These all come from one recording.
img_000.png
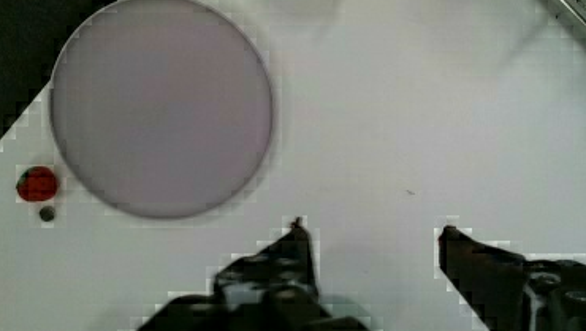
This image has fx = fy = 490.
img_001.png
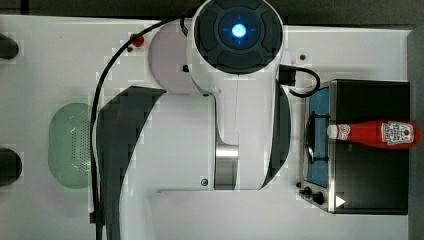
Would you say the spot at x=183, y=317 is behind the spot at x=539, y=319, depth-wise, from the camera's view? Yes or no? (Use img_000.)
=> no
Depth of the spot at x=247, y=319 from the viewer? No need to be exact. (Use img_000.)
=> I'd say 0.11 m.
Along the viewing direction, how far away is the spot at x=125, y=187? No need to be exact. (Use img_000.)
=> About 0.52 m.
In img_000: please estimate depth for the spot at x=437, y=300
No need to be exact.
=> Somewhere near 0.54 m.
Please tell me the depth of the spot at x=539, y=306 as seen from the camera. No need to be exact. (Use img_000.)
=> 0.12 m or so.
